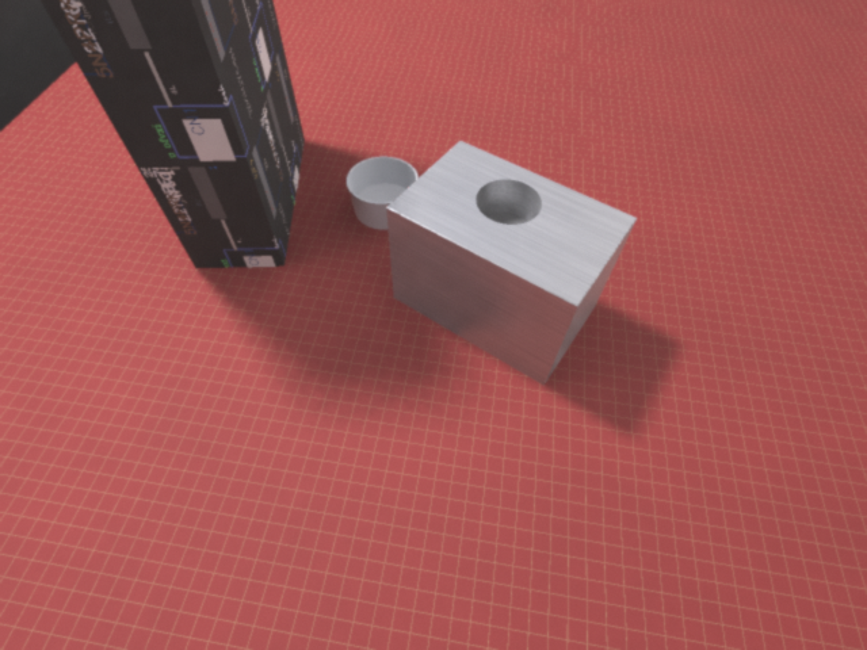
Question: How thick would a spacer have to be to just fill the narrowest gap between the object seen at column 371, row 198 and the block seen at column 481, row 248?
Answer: Approximately 1.2 inches.

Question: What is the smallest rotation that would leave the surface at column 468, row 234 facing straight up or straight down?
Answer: Approximately 0 degrees.

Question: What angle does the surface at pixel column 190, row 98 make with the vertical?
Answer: Approximately 0 degrees.

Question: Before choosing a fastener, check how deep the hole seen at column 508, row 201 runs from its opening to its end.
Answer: Approximately 0.9 inches.

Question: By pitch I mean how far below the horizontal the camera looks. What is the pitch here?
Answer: Approximately 56 degrees.

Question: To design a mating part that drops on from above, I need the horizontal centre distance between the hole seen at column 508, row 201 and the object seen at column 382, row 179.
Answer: Approximately 4.2 inches.

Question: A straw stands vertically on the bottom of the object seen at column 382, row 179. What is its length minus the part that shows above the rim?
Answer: Approximately 0.8 inches.

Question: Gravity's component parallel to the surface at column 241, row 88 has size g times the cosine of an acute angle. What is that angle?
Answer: Approximately 0 degrees.

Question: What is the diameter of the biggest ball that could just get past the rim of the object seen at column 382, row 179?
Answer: Approximately 1.8 inches.

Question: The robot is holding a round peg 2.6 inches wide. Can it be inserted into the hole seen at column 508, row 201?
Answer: No.

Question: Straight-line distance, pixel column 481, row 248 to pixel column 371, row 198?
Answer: Approximately 5.9 inches.

